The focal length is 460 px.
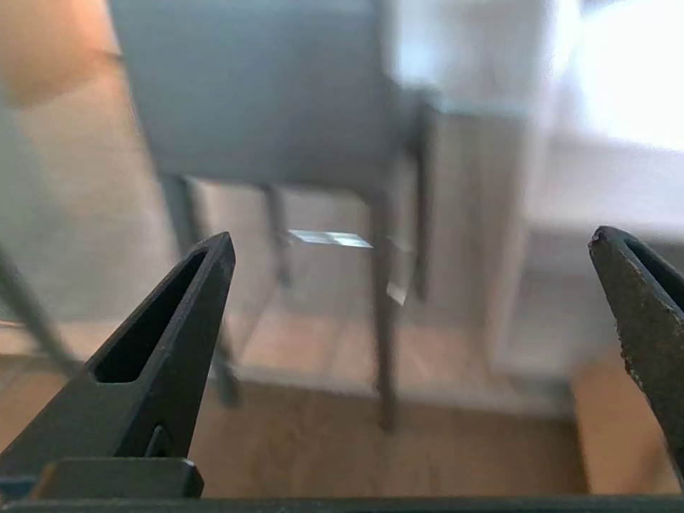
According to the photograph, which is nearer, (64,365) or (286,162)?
(286,162)

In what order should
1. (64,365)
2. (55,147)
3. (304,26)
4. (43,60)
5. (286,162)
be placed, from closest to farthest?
(304,26), (286,162), (64,365), (55,147), (43,60)

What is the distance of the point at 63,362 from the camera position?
1043 millimetres

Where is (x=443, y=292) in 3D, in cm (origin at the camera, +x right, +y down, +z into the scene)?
(29.4, 10.2, 128.7)

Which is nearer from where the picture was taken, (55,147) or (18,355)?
(18,355)

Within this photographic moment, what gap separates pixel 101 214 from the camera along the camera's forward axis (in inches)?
68.60

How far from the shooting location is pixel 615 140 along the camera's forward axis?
0.931 meters

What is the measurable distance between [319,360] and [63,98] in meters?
2.742

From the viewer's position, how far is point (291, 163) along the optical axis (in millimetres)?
644

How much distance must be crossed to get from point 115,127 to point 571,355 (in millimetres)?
2436

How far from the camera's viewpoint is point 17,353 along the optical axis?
121.0 centimetres

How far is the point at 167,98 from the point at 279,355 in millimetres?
683

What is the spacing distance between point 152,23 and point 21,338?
3.339 feet

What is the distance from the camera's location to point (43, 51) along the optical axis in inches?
117.56

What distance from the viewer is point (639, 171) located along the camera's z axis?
2.665ft

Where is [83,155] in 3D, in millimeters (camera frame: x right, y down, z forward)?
(-1167, -458, 2197)

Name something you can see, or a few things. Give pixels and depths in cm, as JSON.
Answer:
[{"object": "tucked stool", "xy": [259, 93], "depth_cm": 59.5}]

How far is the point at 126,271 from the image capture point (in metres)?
1.451
